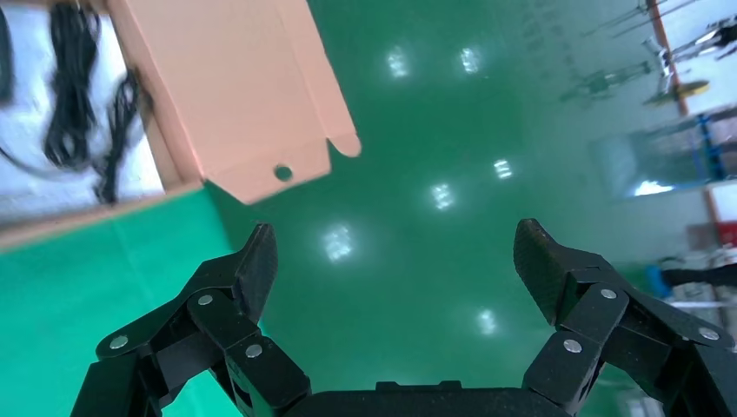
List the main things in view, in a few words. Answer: Open cardboard box, black cables, green floor, gripper jaws
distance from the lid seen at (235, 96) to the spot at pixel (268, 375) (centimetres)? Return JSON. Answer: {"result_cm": 44}
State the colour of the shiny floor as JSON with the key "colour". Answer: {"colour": "green"}
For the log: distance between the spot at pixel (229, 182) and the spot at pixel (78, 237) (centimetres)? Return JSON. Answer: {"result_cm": 15}
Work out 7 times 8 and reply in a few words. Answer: Fifty-six
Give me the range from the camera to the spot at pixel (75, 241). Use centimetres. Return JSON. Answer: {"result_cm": 37}
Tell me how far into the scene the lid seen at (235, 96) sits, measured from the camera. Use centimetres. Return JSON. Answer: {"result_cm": 46}
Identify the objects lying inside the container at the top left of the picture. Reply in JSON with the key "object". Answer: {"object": "black cables"}
